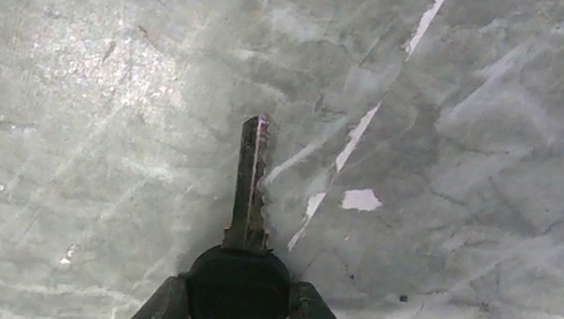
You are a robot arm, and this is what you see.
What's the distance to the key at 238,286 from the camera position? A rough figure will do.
14 centimetres
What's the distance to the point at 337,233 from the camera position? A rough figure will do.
14 centimetres
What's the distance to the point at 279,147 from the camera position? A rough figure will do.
13 centimetres
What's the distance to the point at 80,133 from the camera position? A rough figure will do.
13 centimetres
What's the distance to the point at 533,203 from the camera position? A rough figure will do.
14 centimetres
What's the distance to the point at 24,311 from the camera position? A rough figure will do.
16 centimetres
